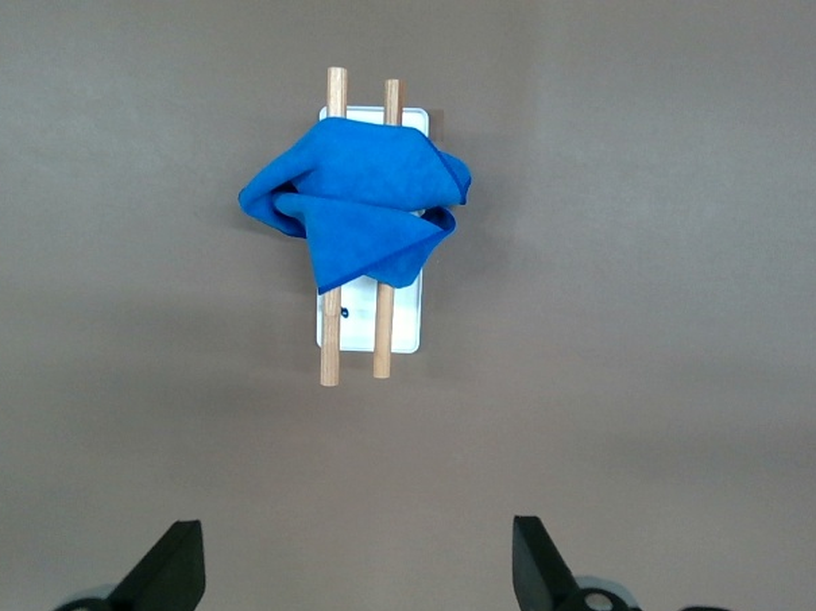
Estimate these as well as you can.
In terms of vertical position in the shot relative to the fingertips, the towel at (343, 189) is further up.
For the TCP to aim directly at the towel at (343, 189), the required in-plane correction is 2.7 centimeters to the left and 14.4 centimeters up.
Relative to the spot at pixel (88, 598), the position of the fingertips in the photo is higher.
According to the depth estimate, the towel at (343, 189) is 37.9 centimeters from the camera.
